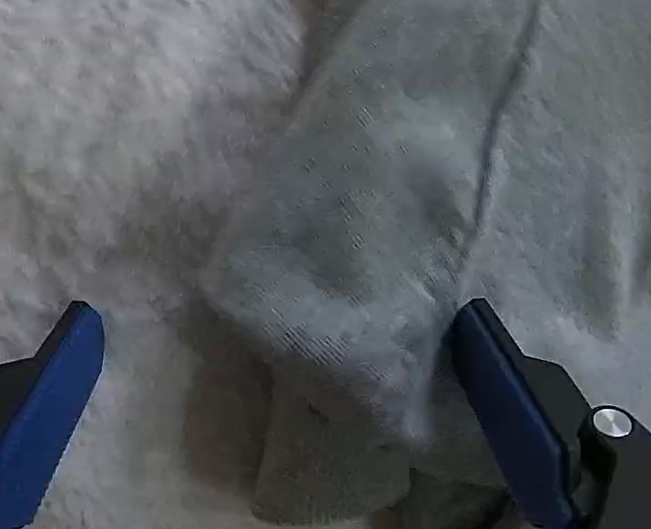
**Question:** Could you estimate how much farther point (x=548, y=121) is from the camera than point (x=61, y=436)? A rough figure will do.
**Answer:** Point (x=548, y=121) is 4 cm farther back.

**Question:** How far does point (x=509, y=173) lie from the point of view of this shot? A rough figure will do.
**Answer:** Close to 12 cm.

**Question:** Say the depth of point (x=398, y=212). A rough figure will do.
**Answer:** About 11 cm from the camera.

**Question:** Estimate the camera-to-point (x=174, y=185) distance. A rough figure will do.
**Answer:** I'd say 11 cm.

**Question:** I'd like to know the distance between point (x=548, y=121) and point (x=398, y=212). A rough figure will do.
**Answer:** About 5 cm.

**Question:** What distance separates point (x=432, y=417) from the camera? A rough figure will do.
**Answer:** Roughly 12 cm from the viewpoint.

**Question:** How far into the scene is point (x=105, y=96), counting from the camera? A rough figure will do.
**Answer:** That's 10 cm.

